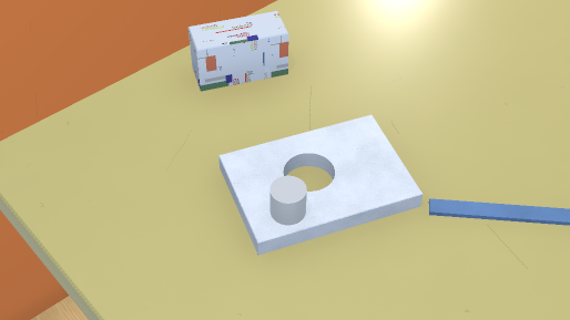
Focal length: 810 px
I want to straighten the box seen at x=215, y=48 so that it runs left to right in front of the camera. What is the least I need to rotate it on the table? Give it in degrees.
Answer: 17
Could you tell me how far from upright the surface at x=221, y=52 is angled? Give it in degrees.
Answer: 1
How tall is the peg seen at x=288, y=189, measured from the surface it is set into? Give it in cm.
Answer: 2
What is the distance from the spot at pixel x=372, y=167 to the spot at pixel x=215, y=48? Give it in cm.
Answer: 15
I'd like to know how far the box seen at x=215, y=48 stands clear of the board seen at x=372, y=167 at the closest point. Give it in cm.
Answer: 7
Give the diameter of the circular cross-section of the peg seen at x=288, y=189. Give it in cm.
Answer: 2
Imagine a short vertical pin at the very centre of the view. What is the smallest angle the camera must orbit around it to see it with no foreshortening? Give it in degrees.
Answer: 47
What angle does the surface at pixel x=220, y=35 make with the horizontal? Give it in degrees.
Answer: 0
